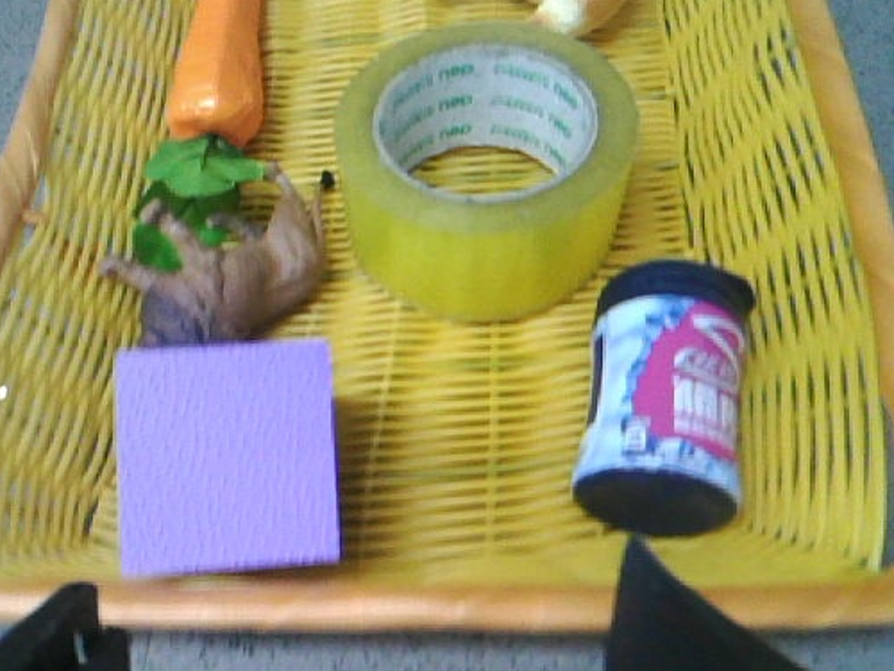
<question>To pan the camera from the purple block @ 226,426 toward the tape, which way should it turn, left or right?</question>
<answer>right</answer>
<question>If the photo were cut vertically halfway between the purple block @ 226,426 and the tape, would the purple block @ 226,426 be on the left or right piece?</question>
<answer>left</answer>
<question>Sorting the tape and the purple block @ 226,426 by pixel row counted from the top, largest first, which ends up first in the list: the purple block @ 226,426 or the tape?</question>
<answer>the purple block</answer>
